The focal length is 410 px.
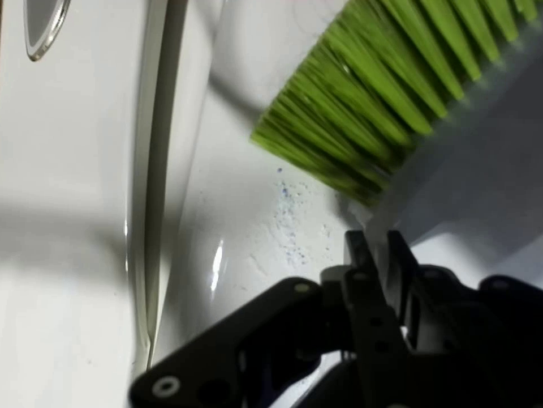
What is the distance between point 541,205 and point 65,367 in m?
0.261

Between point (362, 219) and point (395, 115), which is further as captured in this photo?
point (362, 219)

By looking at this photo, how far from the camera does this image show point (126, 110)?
19.3cm

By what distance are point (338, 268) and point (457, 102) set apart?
0.073 metres

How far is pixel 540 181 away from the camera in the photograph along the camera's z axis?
0.597 feet

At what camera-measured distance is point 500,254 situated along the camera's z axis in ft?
0.626

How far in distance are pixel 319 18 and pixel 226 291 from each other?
0.126 metres

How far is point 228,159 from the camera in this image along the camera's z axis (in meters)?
0.182

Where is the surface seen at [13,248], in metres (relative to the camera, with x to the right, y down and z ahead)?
(-0.145, 0.025, 0.245)

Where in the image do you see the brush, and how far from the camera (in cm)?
[383, 102], 14.8 cm

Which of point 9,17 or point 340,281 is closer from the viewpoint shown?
point 340,281

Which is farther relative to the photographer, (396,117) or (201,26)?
(201,26)

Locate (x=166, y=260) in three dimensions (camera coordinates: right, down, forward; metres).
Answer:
(-0.051, 0.028, 0.205)

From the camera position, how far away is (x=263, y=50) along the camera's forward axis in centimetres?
17.0

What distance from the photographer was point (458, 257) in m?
0.191

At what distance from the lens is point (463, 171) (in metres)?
0.182

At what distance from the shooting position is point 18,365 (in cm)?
25.7

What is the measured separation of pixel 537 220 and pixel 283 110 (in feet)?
0.433
